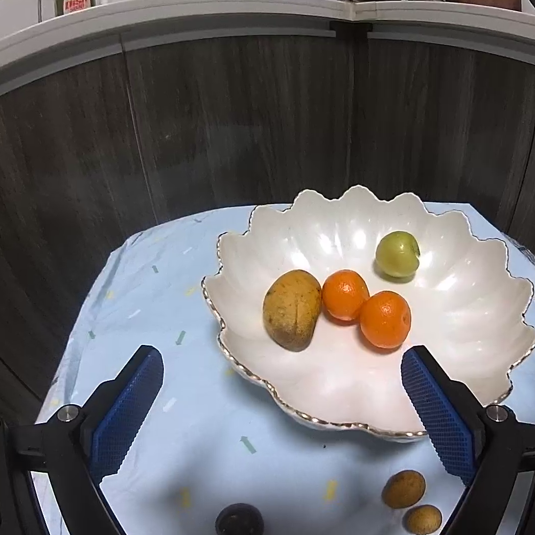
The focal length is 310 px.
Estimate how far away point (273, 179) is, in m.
0.589
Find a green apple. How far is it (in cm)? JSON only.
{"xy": [397, 253], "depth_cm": 29.2}
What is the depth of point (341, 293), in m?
0.260
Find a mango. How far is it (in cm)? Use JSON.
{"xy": [292, 309], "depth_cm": 25.3}
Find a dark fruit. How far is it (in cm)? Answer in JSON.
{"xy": [238, 520], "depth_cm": 13.6}
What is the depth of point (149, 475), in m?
0.171
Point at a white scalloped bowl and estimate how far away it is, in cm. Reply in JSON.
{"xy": [464, 313], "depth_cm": 26.7}
